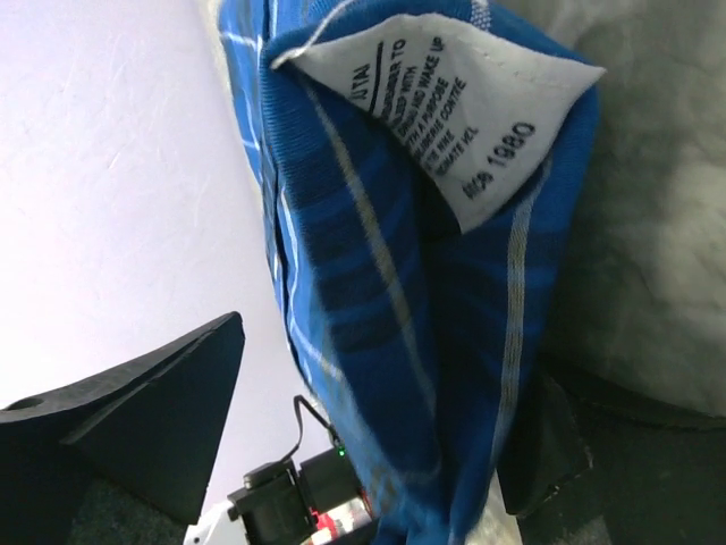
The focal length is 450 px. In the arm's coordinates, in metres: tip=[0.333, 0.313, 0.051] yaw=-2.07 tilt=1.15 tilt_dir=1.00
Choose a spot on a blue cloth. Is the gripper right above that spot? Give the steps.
Blue cloth: at (414, 318)
Going straight down, the gripper lands at: (445, 293)
Gap right in the image ≈ 0.037 m (measured in the arm's xy plane; from this camera angle, the point appears left of the landing spot)
Gap up in the image ≈ 0.049 m (measured in the arm's xy plane; from this camera angle, the point appears below the landing spot)
Image right, in the arm's axes = (cos(yaw), sin(yaw)) = (cos(-2.07), sin(-2.07)) = (-0.479, -0.878)
Image up, in the arm's axes = (-sin(yaw), cos(yaw)) = (0.878, -0.479)
Move = gap right · image right + gap up · image up = 0.037 · (-0.479, -0.878) + 0.049 · (0.878, -0.479) = (0.025, -0.056) m
Target = tip + move = (0.333, 0.313) + (0.025, -0.056) = (0.358, 0.257) m
Length of the move = √(0.025² + (-0.056)²) = 0.061 m
Lined up (within 0.02 m)? 0.061 ≥ 0.02, so no
